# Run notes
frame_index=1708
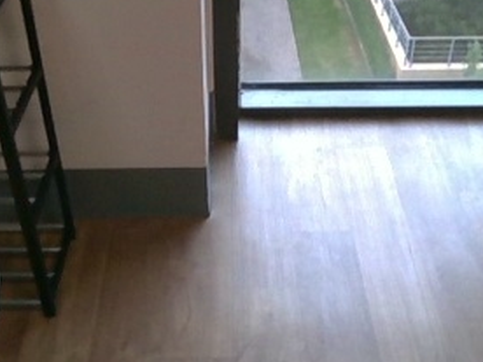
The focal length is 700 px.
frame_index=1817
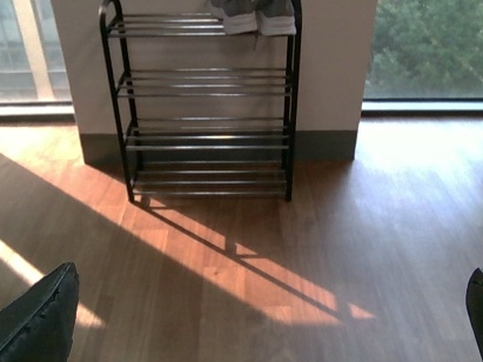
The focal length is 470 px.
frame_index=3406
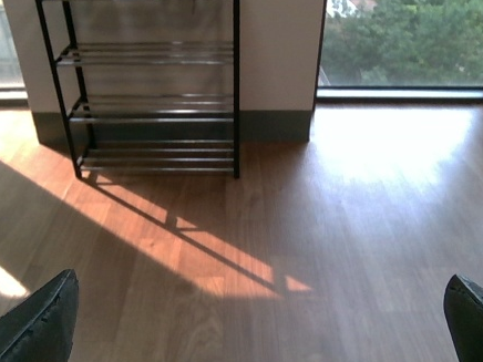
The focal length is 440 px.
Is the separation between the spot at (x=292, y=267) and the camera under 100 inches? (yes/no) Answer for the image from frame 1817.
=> Yes
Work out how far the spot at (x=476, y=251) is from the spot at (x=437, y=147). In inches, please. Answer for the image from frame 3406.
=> 20.8 inches
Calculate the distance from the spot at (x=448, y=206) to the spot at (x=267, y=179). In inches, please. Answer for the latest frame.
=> 19.5 inches
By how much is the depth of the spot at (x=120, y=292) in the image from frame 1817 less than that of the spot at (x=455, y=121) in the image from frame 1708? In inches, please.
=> 18.0 inches
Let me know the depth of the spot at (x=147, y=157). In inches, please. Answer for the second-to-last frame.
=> 59.9 inches
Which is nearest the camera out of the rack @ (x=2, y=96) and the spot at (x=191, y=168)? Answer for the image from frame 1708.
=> The rack @ (x=2, y=96)
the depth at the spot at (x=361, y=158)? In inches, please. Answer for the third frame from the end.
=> 55.7 inches
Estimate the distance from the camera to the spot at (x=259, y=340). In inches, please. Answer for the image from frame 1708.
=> 41.6 inches
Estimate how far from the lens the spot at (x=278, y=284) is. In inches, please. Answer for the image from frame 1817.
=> 43.2 inches
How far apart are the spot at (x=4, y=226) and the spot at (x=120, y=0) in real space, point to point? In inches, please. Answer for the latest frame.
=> 26.0 inches
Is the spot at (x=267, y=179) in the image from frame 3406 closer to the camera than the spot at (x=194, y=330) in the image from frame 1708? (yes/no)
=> No
